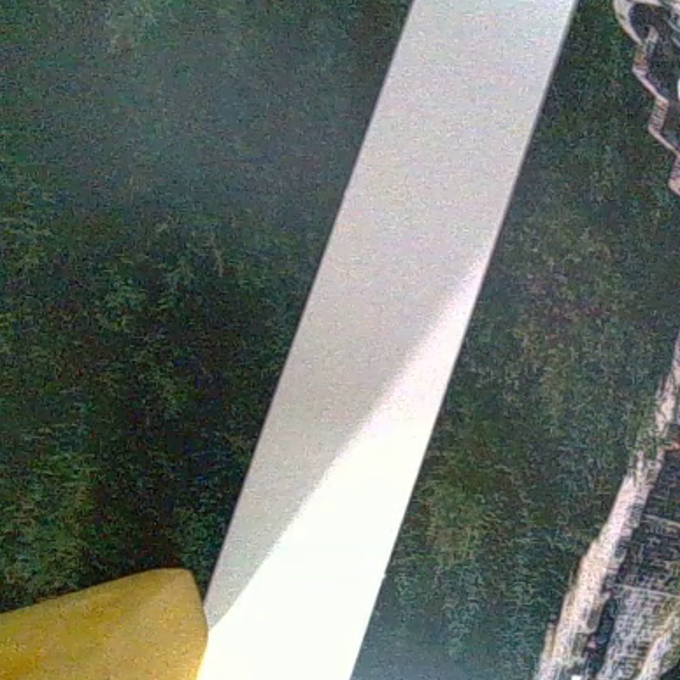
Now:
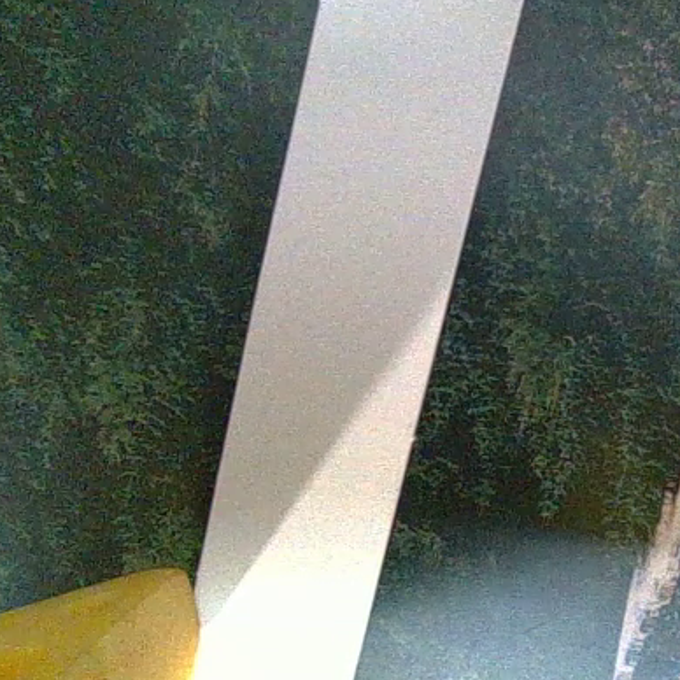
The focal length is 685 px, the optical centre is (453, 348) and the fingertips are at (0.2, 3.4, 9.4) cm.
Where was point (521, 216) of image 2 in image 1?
[448, 393]
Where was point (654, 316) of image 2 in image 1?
[546, 476]
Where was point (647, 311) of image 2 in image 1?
[541, 472]
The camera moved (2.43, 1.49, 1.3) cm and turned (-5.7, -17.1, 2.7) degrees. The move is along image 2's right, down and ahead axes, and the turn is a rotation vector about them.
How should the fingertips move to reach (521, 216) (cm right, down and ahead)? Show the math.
Same point in image 1: (448, 393)
Lens distortion: small
Corrected for the turn = (448, 393) rotated by (5.7, 17.1, -2.7) degrees = (659, 320)
Shift in x = 659 - 521 = 138 px
Pixels from centre = 659 - 453 = 206 px
Depth = (focal length · move right - pixels from centre · move ahead) / shift = (685 · 2.43 - 206 · 1.3) / 138 = (1664.55 - 267.8) / 138 = 1396.75 / 138 = 10.1 cm
Right of the camera = (x - centre x) · depth / focal length = (521 - 453) · 10.1 / 685 = 1.0 cm
Down from the camera = (y - centre y) · depth / focal length = (216 - 348) · 10.1 / 685 = -1.9 cm
Offset = (right, down, depth) - fingertips = (1.0, -1.9, 10.1) - (0.2, 3.4, 9.4) = (0.8, -5.3, 0.7) cm
Between the fingers? no
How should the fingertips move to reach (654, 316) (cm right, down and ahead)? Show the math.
Same point in image 1: (546, 476)
Lens distortion: small
Corrected for the turn = (546, 476) rotated by (5.7, 17.1, -2.7) degrees = (772, 405)
Shift in x = 772 - 654 = 118 px
Pixels from centre = 772 - 453 = 319 px
Depth = (focal length · move right - pixels from centre · move ahead) / shift = (685 · 2.43 - 319 · 1.3) / 118 = (1664.55 - 414.7) / 118 = 1249.85 / 118 = 10.6 cm
Right of the camera = (x - centre x) · depth / focal length = (654 - 453) · 10.6 / 685 = 3.1 cm
Down from the camera = (y - centre y) · depth / focal length = (316 - 348) · 10.6 / 685 = -0.5 cm
Offset = (right, down, depth) - fingertips = (3.1, -0.5, 10.6) - (0.2, 3.4, 9.4) = (2.9, -3.9, 1.2) cm
Between the fingers? no
